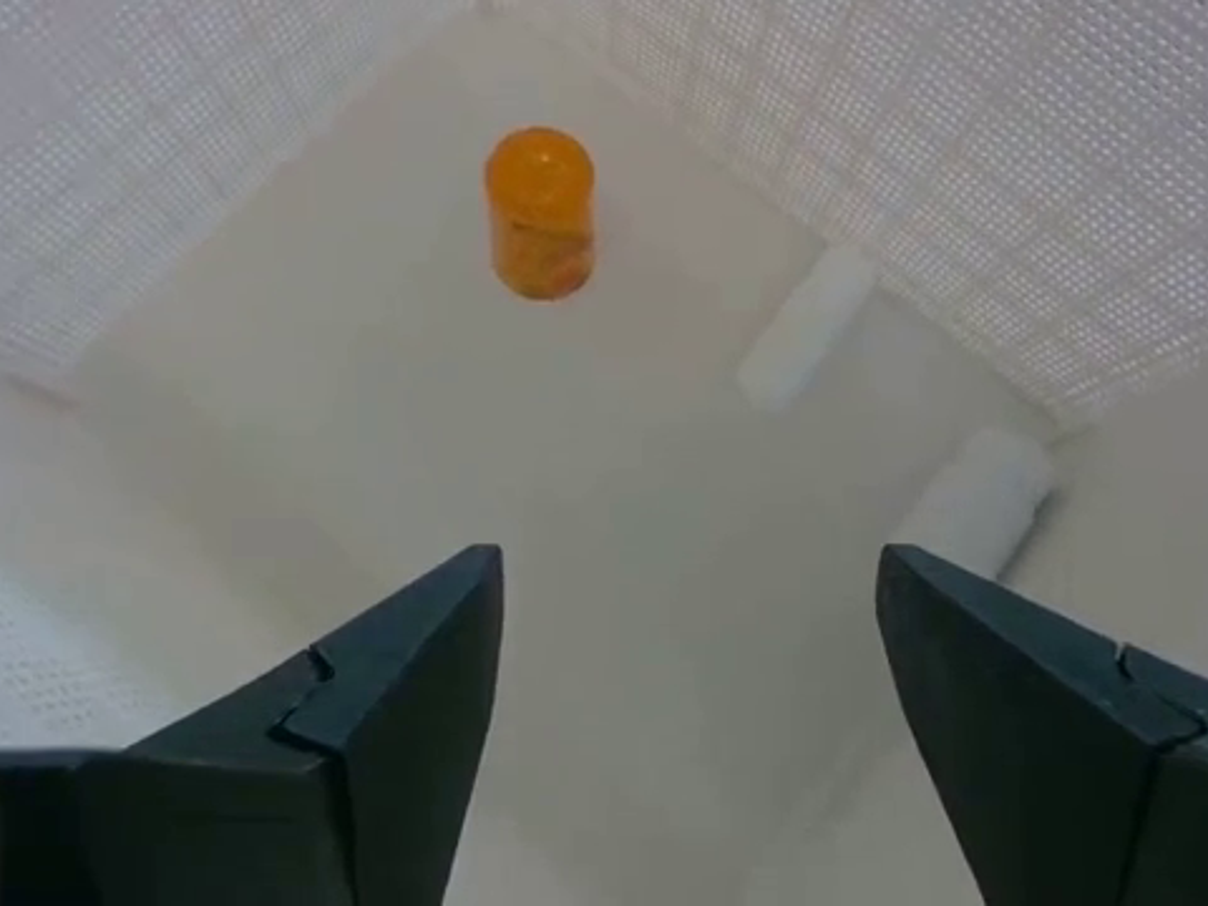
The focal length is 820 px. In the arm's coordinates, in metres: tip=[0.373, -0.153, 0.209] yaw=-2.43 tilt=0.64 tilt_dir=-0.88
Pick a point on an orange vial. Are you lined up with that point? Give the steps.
Orange vial: pixel (539, 212)
Where the gripper would land if it went straight down: (653, 652)
Error right in the image: about -0.042 m
Error up in the image: about 0.144 m
Image right, in the arm's axes = (cos(yaw), sin(yaw)) = (cos(-2.43), sin(-2.43)) = (-0.757, -0.653)
Image up, in the arm's axes = (-sin(yaw), cos(yaw)) = (0.653, -0.757)
Move = error right * image right + error up * image up = -0.042 * (-0.757, -0.653) + 0.144 * (0.653, -0.757) = (0.126, -0.082) m
New position = tip + move = (0.373, -0.153) + (0.126, -0.082) = (0.499, -0.235) m
Distance to move = sqrt(0.126^2 + (-0.082)^2) = 0.150 m
Lined up (within 0.02 m)? 0.150 >= 0.02, so no
